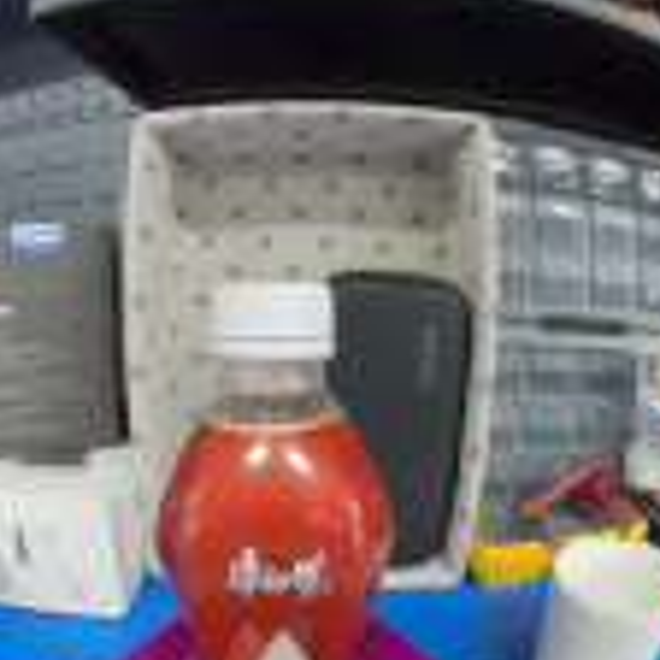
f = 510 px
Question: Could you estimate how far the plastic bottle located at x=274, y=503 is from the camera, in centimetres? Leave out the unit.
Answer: 9.0

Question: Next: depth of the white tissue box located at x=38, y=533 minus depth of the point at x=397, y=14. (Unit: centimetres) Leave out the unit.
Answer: -5.8

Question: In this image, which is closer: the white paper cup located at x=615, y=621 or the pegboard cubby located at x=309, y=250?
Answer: white paper cup

